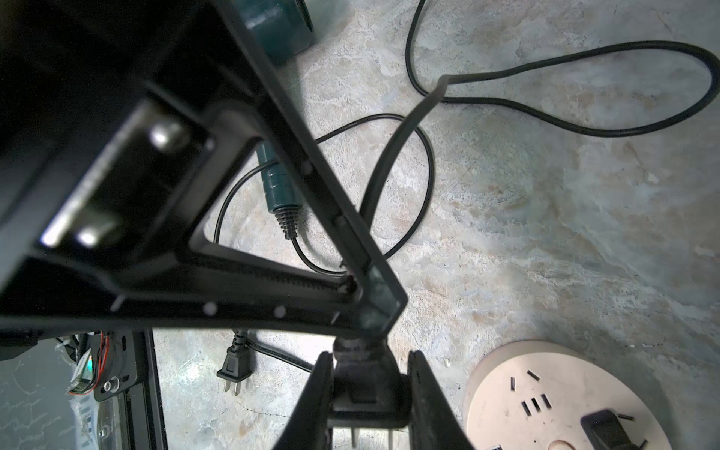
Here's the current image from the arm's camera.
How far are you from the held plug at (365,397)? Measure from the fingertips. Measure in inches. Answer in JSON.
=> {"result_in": 0.6}
